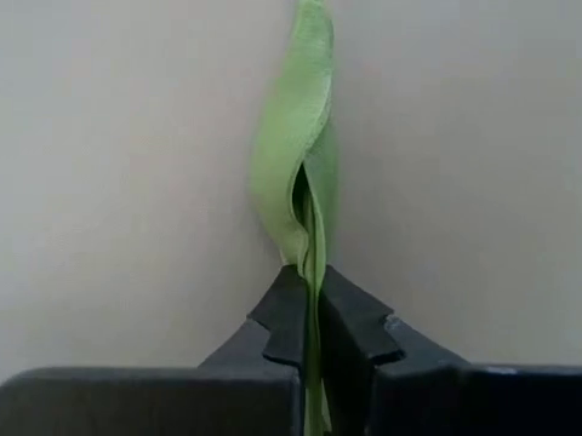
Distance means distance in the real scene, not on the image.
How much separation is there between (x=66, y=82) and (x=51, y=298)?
0.056 meters

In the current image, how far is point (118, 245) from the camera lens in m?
0.100

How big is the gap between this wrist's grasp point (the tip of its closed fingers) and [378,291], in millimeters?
22

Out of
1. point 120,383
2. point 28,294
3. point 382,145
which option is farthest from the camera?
point 382,145

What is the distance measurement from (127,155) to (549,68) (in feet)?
0.434

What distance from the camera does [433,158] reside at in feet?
0.393

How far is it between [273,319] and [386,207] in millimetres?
57

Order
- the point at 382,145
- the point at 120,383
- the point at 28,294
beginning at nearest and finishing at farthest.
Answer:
the point at 120,383 → the point at 28,294 → the point at 382,145

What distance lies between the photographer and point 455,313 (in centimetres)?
11.9

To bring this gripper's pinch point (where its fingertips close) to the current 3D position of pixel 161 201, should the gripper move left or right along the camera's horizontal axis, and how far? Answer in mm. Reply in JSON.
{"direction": "left", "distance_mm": 38}

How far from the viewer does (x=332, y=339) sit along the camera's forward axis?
0.078m

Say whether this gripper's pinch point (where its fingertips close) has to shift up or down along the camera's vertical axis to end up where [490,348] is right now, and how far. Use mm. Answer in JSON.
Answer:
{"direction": "down", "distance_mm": 19}

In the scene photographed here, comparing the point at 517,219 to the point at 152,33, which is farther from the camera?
the point at 517,219

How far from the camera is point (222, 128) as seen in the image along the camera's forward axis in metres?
0.107

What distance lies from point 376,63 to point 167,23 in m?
0.060

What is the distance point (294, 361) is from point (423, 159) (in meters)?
0.081

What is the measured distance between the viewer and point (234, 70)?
0.356ft

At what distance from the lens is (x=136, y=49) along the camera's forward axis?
0.103 m

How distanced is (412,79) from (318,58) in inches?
1.40

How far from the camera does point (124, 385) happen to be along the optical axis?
3.3 centimetres

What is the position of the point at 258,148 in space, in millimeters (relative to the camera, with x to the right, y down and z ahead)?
(-8, -17, 96)

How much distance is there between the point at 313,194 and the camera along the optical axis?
9.5 centimetres

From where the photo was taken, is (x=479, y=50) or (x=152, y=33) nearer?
(x=152, y=33)

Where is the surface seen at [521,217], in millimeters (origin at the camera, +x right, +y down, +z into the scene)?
(71, 0, 125)

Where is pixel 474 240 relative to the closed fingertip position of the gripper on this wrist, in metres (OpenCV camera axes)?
(0.051, -0.013, 0.012)

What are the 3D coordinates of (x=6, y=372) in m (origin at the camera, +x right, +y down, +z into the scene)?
(-0.071, 0.039, 0.093)

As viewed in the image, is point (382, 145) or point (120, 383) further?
point (382, 145)
